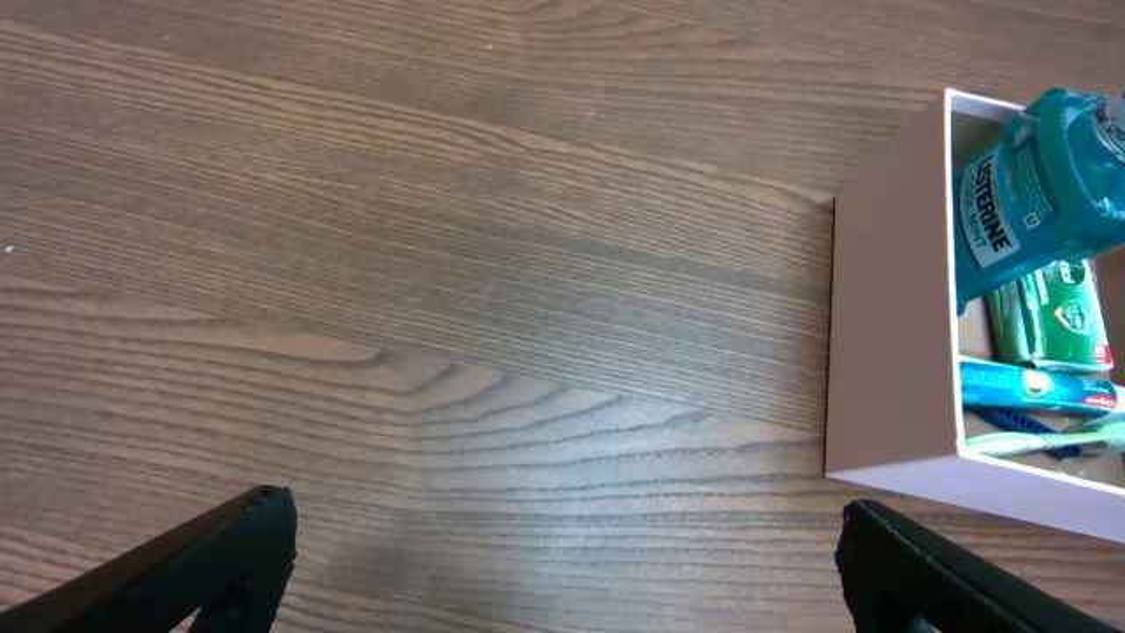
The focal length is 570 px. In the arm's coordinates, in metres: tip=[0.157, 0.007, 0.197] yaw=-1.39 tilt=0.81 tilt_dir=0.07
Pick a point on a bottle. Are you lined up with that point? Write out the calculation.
Bottle: at (1041, 187)
Where the gripper would land, going straight down: (513, 524)
Error right in the image ~ 0.218 m
Error up in the image ~ 0.138 m
Image right, in the arm's axes = (cos(yaw), sin(yaw)) = (cos(-1.39), sin(-1.39)) = (0.180, -0.984)
Image up, in the arm's axes = (-sin(yaw), cos(yaw)) = (0.984, 0.180)
Move = error right * image right + error up * image up = 0.218 * (0.180, -0.984) + 0.138 * (0.984, 0.180) = (0.175, -0.190) m
Goal = tip + move = (0.157, 0.007) + (0.175, -0.190) = (0.332, -0.183) m
Distance to move = sqrt(0.175**2 + (-0.190)**2) = 0.258 m
Lined up (within 0.02 m)? 0.258 >= 0.02, so no
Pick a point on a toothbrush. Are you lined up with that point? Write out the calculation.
Toothbrush: at (1025, 440)
Where the gripper would land, going straight down: (513, 524)
Error right in the image ~ 0.293 m
Error up in the image ~ 0.047 m
Image right, in the arm's axes = (cos(yaw), sin(yaw)) = (cos(-1.39), sin(-1.39)) = (0.180, -0.984)
Image up, in the arm's axes = (-sin(yaw), cos(yaw)) = (0.984, 0.180)
Move = error right * image right + error up * image up = 0.293 * (0.180, -0.984) + 0.047 * (0.984, 0.180) = (0.099, -0.280) m
Goal = tip + move = (0.157, 0.007) + (0.099, -0.280) = (0.256, -0.273) m
Distance to move = sqrt(0.099**2 + (-0.280)**2) = 0.297 m
Lined up (within 0.02 m)? 0.297 >= 0.02, so no
